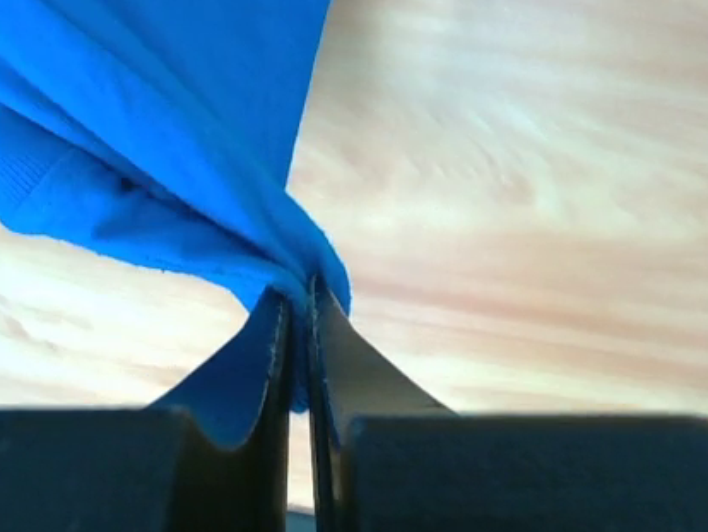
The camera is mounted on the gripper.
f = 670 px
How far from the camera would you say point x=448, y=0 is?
18.7 cm or so.
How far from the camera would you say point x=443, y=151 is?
21.2 cm or so.
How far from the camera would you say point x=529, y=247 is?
23.0 cm or so.
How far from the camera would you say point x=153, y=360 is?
26.2 cm or so.
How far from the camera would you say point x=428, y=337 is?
25.1 cm or so.
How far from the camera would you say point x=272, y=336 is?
11.1 cm or so.
